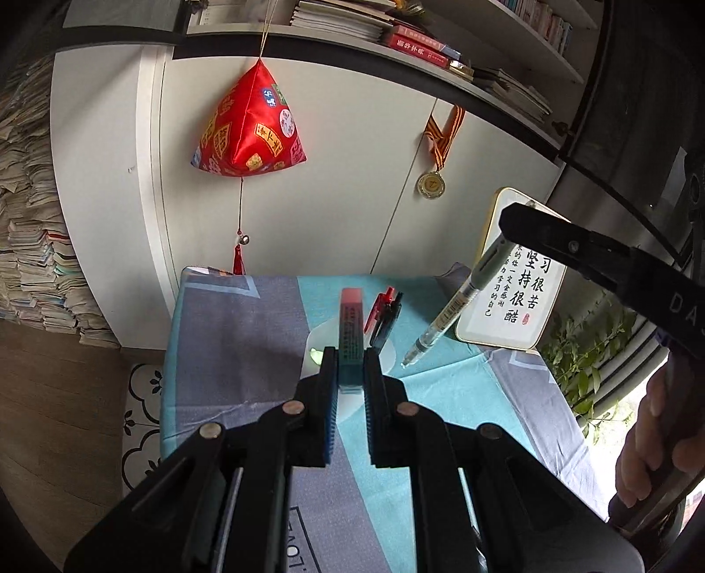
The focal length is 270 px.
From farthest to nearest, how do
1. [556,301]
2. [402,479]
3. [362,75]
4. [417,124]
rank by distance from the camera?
1. [556,301]
2. [417,124]
3. [362,75]
4. [402,479]

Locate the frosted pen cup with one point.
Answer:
(324, 340)

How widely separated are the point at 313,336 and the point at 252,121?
28.6 cm

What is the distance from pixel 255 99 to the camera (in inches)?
11.59

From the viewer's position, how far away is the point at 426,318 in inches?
16.09

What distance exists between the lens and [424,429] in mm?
69

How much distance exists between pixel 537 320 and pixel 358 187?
43.8 cm

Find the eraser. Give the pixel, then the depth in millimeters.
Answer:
[351,329], 121 millimeters

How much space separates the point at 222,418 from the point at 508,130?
0.796m

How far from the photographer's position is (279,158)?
37.5 cm

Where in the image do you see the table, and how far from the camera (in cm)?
(238, 335), 29.9 cm

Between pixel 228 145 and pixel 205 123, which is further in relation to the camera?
pixel 205 123

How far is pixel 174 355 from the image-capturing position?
250 millimetres

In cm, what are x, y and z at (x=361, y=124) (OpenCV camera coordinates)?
(1.5, -30.8, 44.4)

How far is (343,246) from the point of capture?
64.8cm

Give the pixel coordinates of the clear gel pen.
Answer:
(445,320)

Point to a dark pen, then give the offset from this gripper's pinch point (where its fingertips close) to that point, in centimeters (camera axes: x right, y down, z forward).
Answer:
(388, 322), offset (2.9, -0.6, 9.1)

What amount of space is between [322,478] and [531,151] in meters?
0.832

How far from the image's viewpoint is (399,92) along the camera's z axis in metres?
0.408

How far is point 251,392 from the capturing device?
0.254 meters

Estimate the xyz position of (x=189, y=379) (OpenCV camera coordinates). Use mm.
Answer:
(-175, 98, 238)

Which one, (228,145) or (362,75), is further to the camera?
(362,75)
